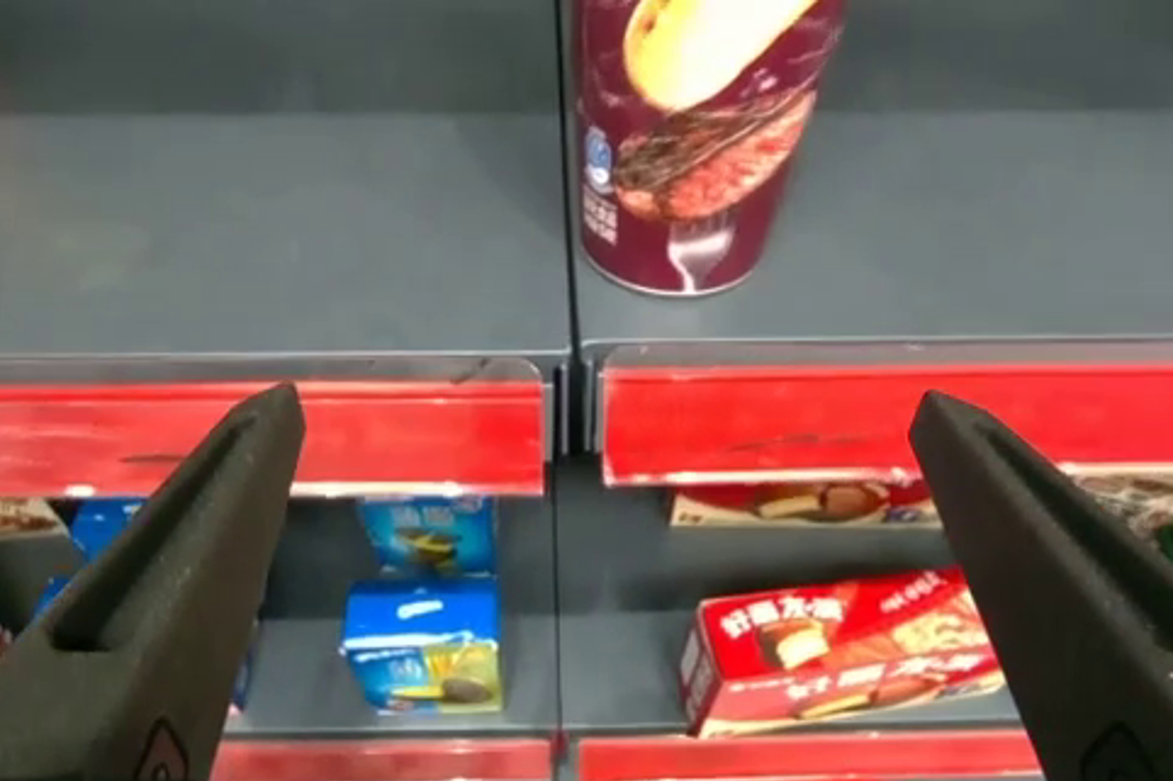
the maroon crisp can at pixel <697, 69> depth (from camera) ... 8.4 inches
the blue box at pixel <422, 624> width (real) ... 3.8 inches
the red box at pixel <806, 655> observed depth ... 19.9 inches
